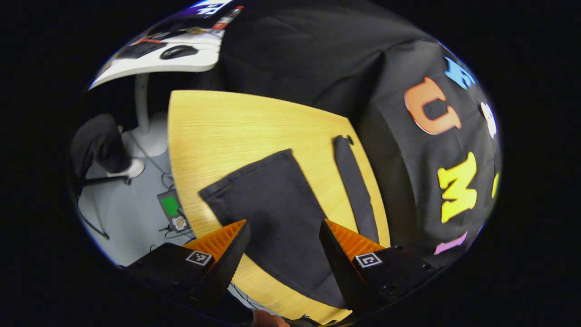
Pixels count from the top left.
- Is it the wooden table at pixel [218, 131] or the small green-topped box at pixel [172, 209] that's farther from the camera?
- The small green-topped box
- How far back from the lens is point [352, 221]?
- 38.5 cm
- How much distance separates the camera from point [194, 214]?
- 15.8 cm
